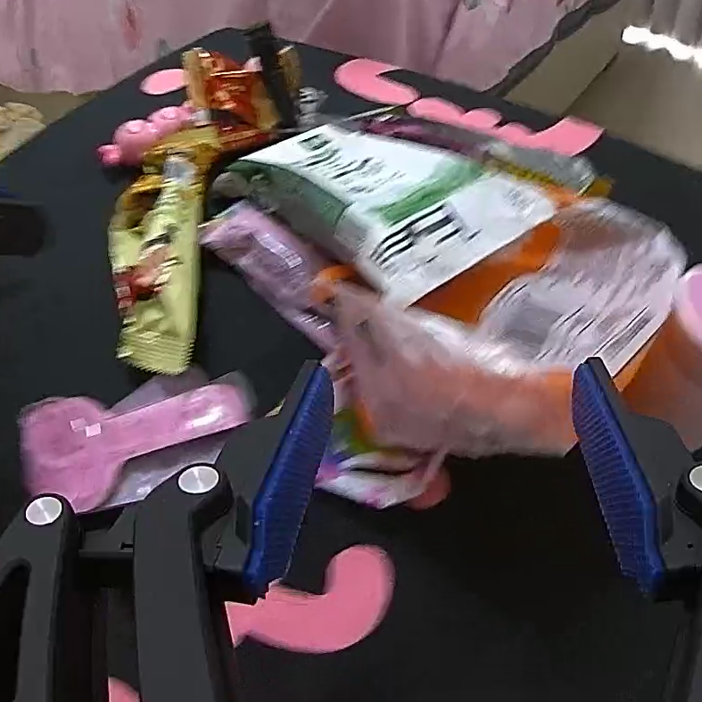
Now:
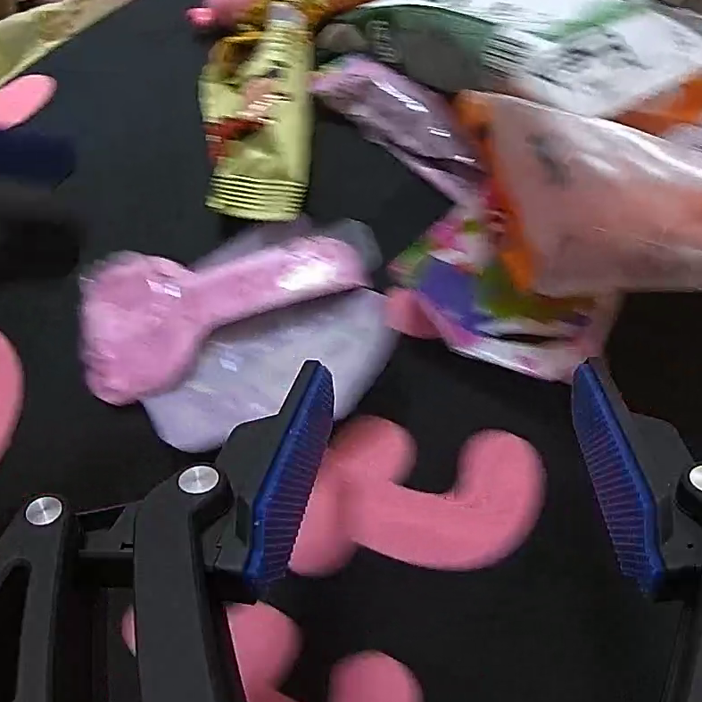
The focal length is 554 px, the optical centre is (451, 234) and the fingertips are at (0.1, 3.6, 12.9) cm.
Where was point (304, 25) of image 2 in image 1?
[196, 178]
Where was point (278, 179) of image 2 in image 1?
[172, 336]
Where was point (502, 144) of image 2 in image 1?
[343, 322]
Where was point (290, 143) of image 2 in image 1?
[181, 305]
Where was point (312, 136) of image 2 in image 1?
[201, 293]
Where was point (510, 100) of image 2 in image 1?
[347, 288]
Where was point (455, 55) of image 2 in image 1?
[317, 223]
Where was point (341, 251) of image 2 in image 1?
[225, 396]
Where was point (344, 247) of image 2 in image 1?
[228, 393]
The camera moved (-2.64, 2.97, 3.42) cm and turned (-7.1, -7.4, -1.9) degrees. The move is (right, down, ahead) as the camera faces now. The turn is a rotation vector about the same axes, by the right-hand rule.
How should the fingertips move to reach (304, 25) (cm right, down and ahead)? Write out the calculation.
Same point in image 1: (196, 178)
Lens distortion: too large to triangulate
Depth by eye ≈ 22.3 cm
Right of the camera ≈ -6.4 cm
Down from the camera ≈ -9.1 cm
From the fingertips = (right, down, depth) - fingertips = (-6.4, -9.1, 22.3) - (0.1, 3.6, 12.9) = (-6.5, -12.7, 9.4) cm
Would closing now pinch that exact spot? no
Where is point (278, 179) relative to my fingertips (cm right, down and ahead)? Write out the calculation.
Same point in image 1: (172, 336)
Lens distortion: too large to triangulate
Depth by eye ≈ 16.6 cm
Right of the camera ≈ -5.4 cm
Down from the camera ≈ -1.7 cm
From the fingertips = (right, down, depth) - fingertips = (-5.4, -1.7, 16.6) - (0.1, 3.6, 12.9) = (-5.5, -5.3, 3.7) cm
Would closing now pinch that exact spot? no
